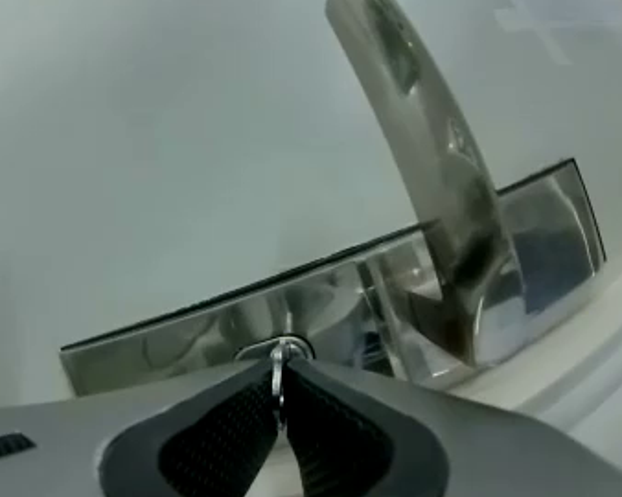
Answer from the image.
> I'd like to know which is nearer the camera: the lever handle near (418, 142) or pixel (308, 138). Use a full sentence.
When the lever handle near (418, 142) and pixel (308, 138) are compared by distance to the camera, the closer is the lever handle near (418, 142).
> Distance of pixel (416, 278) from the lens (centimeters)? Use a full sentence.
The image puts pixel (416, 278) at a depth of 12.3 cm.
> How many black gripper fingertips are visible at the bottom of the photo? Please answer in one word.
Two
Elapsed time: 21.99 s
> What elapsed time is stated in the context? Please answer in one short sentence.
The stated elapsed time is 21.99 s.
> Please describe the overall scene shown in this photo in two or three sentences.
The photo shows a close, tilted view of a pale, smooth surface that appears to be a door. A shiny metal lever handle is mounted on a long, reflective metal plate. Part of a gripper extends into view from the bottom edge.
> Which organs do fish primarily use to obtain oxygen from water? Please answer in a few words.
Their gills
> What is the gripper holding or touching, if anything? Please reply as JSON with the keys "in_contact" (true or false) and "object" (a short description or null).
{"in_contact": true, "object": "small, thin metal piece resembling a key"}
